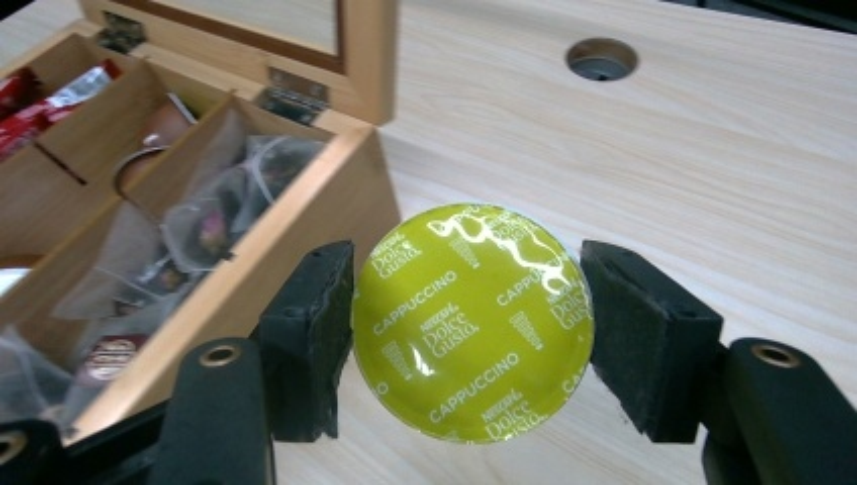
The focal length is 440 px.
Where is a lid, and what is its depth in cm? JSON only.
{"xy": [277, 37], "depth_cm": 20.6}
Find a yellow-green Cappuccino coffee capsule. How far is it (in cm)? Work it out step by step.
Position in the image: (471, 314)
Opposite edges: (352, 323), (593, 323)
Apparent size = 593 - 352 = 241 px
True size: about 4.6 cm
Depth = focal length * true size / apparent size = 440 * 4.6 / 241 = 8.4 cm
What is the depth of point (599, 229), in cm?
23.6
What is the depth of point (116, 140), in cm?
24.1
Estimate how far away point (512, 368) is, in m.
0.08
